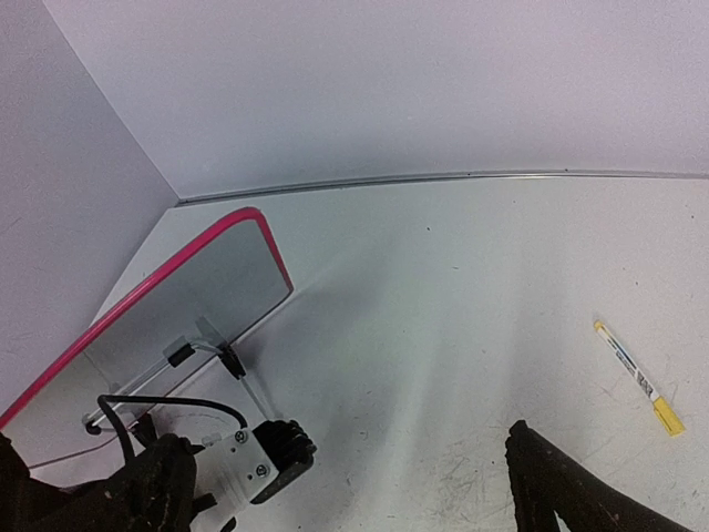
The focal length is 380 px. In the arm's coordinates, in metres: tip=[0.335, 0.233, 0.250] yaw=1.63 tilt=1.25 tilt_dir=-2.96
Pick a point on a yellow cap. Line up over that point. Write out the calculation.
Yellow cap: pixel (660, 407)
Spot straight below the gripper: (454, 521)
Gap right in the picture ≈ 0.204 m
Gap up in the picture ≈ 0.050 m
Picture right, in the arm's axes = (cos(yaw), sin(yaw)) = (cos(1.63), sin(1.63)) = (-0.059, 0.998)
Picture up, in the arm's axes = (-sin(yaw), cos(yaw)) = (-0.998, -0.059)
Move = gap right × picture right + gap up × picture up = 0.204 × (-0.059, 0.998) + 0.050 × (-0.998, -0.059) = (-0.062, 0.201) m
Goal = tip + move = (0.335, 0.233) + (-0.062, 0.201) = (0.273, 0.434) m
Length of the move = √((-0.062)² + 0.201²) = 0.210 m
Lined up before the move (within 0.02 m)? 0.210 ≥ 0.02, so no
